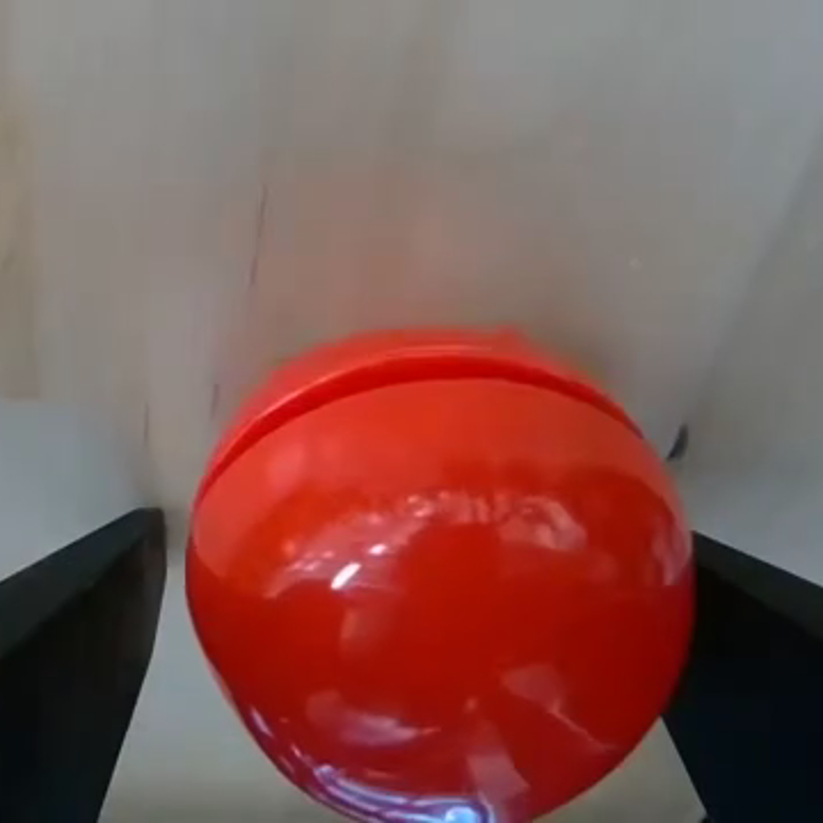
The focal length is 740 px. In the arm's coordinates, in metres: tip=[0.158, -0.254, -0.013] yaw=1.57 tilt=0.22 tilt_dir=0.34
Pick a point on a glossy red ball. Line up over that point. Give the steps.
Glossy red ball: at (437, 572)
Going straight down, the gripper lands at: (401, 529)
Error right in the picture: about -0.003 m
Error up in the picture: about 0.027 m (measured parallel to the ground, though from here the point appears below the landing spot)
Picture right, in the arm's axes = (cos(yaw), sin(yaw)) = (cos(1.57), sin(1.57)) = (0.001, 1.000)
Picture up, in the arm's axes = (-sin(yaw), cos(yaw)) = (-1.000, 0.001)
Move = error right * picture right + error up * picture up = -0.003 * (0.001, 1.000) + 0.027 * (-1.000, 0.001) = (-0.027, -0.003) m
Goal = tip + move = (0.158, -0.254) + (-0.027, -0.003) = (0.131, -0.257) m
Distance to move = sqrt((-0.027)^2 + (-0.003)^2) = 0.027 m
Lined up to begin with (within 0.02 m)? 0.027 >= 0.02, so no
